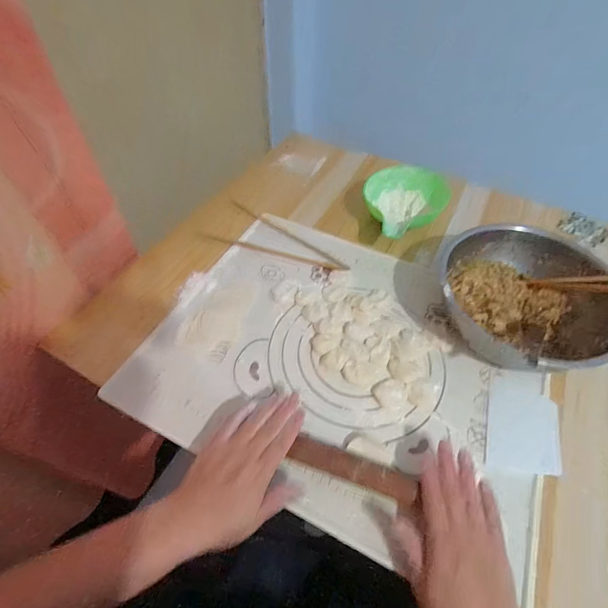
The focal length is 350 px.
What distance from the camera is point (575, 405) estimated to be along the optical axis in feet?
1.420

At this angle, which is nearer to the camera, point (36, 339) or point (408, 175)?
point (36, 339)

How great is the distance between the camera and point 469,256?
1.771 feet

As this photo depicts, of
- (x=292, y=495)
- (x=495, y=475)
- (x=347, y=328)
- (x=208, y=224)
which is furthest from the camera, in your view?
(x=208, y=224)

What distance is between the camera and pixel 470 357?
0.474m

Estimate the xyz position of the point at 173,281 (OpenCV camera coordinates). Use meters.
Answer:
(-0.202, -0.034, 0.547)

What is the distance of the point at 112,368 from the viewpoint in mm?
464

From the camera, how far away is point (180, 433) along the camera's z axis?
404mm

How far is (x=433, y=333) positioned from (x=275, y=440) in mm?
264

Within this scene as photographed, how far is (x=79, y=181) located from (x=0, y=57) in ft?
0.542

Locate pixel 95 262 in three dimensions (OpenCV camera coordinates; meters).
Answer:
(-0.351, -0.070, 0.592)

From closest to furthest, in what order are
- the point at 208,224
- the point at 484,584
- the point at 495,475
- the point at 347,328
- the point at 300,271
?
the point at 484,584 < the point at 495,475 < the point at 347,328 < the point at 300,271 < the point at 208,224

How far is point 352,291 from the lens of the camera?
0.533 metres

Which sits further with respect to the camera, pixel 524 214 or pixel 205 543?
pixel 524 214

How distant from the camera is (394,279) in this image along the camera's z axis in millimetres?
556

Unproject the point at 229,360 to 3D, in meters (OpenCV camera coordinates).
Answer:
(-0.099, 0.076, 0.469)

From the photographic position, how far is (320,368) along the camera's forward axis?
1.497 ft

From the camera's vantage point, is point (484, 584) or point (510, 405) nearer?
point (484, 584)

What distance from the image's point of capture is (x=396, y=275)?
56.3 cm

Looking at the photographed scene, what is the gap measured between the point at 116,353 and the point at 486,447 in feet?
1.573

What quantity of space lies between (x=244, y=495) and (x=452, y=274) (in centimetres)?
41.2

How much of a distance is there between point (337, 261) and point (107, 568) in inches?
18.24

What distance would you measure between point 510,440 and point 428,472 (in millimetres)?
130
